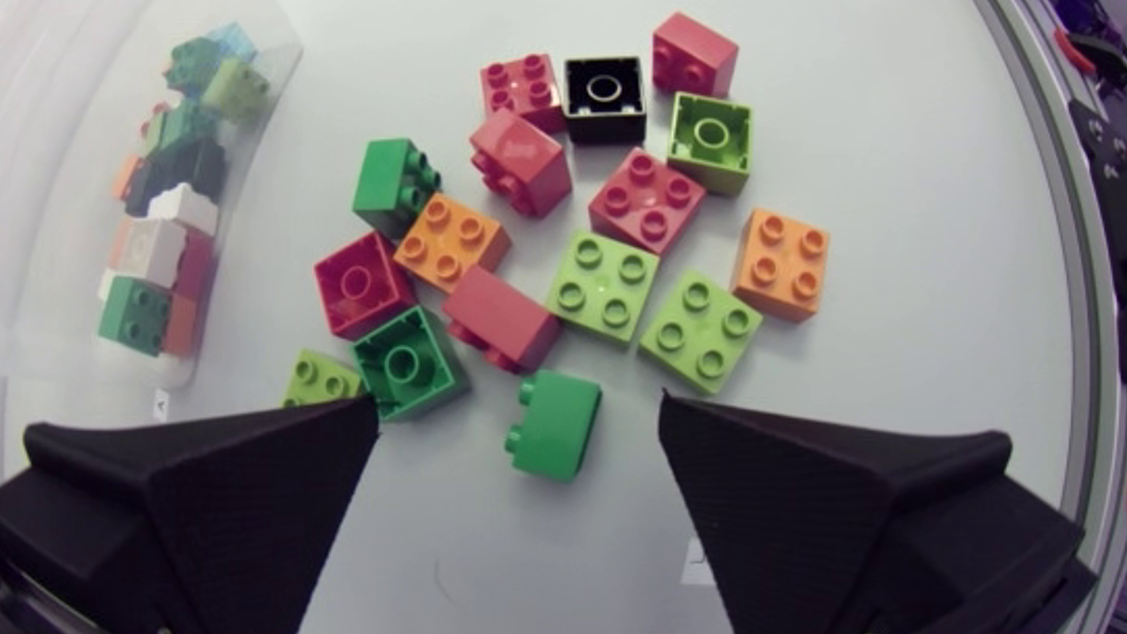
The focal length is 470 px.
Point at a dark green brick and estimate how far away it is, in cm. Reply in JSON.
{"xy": [558, 425], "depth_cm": 13.5}
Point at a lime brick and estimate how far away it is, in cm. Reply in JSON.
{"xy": [321, 379], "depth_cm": 16.9}
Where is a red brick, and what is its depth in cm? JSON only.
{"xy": [502, 321], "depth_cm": 14.8}
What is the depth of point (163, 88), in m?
0.158
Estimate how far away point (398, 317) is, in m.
0.164
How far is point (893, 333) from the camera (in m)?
0.144
